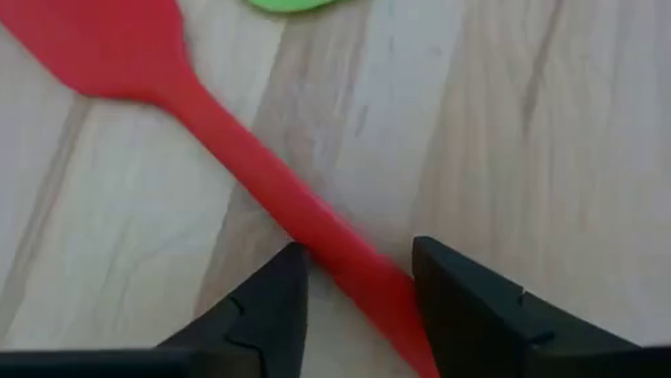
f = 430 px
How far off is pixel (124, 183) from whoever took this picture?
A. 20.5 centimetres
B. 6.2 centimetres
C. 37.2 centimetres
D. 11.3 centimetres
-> D
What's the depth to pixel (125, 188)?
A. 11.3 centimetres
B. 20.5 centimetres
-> A
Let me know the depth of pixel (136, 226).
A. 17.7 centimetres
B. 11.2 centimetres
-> B
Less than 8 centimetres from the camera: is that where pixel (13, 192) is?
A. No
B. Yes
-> A
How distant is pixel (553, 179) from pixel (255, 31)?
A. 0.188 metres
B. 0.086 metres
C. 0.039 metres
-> B
